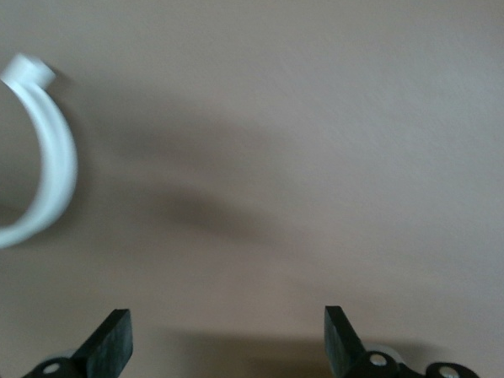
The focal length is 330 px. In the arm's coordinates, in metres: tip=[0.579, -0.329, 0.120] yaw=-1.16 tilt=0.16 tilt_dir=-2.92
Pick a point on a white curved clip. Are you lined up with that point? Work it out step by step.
White curved clip: pixel (25, 75)
Going straight down, the gripper lands at: (243, 225)
Offset right in the image ≈ -0.167 m
Offset up in the image ≈ 0.130 m
Image right, in the arm's axes = (cos(yaw), sin(yaw)) = (cos(-1.16), sin(-1.16)) = (0.399, -0.917)
Image up, in the arm's axes = (-sin(yaw), cos(yaw)) = (0.917, 0.399)
Move = offset right * image right + offset up * image up = -0.167 * (0.399, -0.917) + 0.130 * (0.917, 0.399) = (0.053, 0.205) m
Goal = tip + move = (0.579, -0.329) + (0.053, 0.205) = (0.632, -0.124) m
Length of the move = sqrt(0.053^2 + 0.205^2) = 0.212 m
Lined up (within 0.02 m)? 0.212 >= 0.02, so no
